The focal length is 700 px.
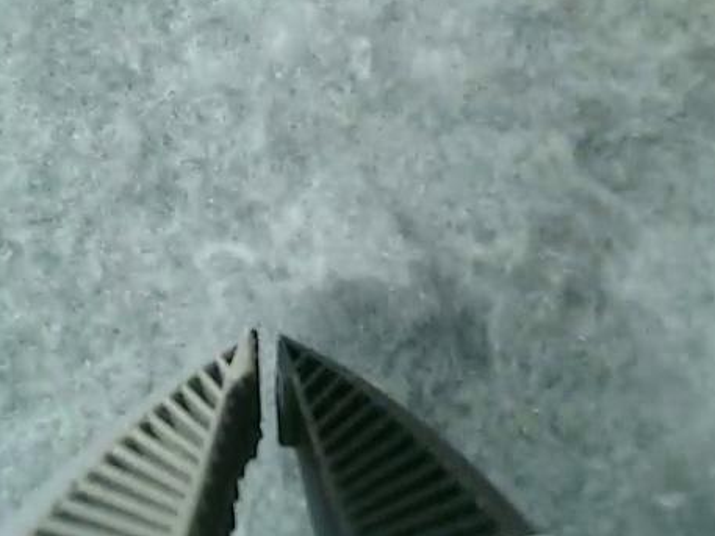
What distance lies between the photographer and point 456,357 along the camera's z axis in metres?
0.153

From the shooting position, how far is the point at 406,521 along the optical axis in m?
0.088

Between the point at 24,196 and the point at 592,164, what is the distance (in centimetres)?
13.2

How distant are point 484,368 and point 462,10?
0.087 metres

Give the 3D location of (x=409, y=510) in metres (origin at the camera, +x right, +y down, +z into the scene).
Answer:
(0.007, 0.031, 0.090)

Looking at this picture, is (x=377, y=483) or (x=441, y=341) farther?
(x=441, y=341)

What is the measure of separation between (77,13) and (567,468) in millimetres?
159

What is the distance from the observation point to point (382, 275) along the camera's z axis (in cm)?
15.8

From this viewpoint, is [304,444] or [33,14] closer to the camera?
[304,444]

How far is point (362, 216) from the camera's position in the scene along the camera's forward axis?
16.1 centimetres

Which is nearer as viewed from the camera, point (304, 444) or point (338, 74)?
point (304, 444)

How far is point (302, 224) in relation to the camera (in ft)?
0.529

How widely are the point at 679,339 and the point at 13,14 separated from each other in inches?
6.98

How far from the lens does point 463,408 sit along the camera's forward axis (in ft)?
0.492

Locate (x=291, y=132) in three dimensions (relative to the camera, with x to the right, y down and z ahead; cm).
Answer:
(-1.6, -3.2, 16.7)

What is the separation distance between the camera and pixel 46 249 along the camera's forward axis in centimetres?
16.2

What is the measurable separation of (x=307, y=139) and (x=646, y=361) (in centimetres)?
9.0

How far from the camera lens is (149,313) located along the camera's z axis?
0.518 feet

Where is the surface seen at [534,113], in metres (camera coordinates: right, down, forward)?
(0.041, -0.036, 0.166)

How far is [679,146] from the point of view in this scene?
0.162 m
